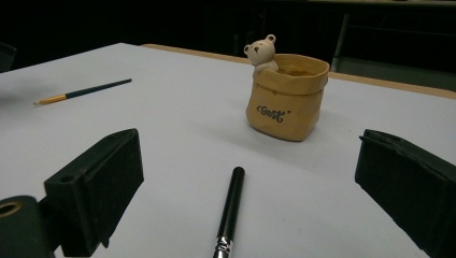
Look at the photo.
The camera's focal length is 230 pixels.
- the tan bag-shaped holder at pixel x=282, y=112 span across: 7 centimeters
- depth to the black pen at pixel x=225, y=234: 16 centimeters
